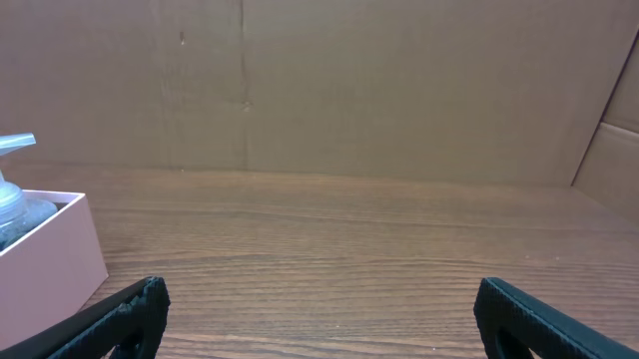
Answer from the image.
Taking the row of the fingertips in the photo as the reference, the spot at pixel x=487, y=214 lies above it.
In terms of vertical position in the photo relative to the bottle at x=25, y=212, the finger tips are further down.
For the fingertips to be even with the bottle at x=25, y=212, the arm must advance 16.4 centimeters.
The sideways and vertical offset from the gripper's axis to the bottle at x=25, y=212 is 25.1 centimeters left and 7.0 centimeters down.
